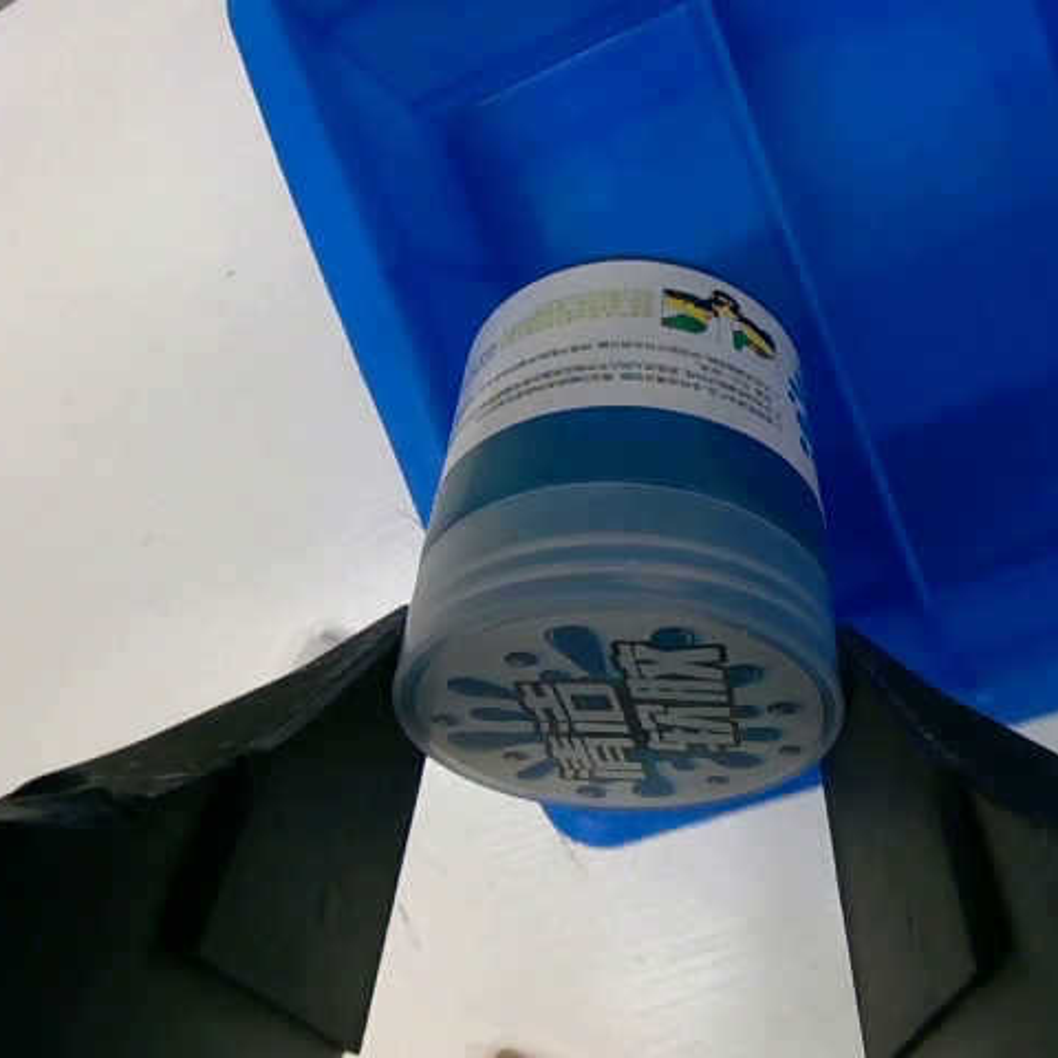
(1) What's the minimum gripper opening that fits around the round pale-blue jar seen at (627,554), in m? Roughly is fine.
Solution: 0.06m
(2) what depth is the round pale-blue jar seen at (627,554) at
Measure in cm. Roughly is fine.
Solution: 10cm
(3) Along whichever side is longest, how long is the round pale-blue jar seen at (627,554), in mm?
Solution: 88mm
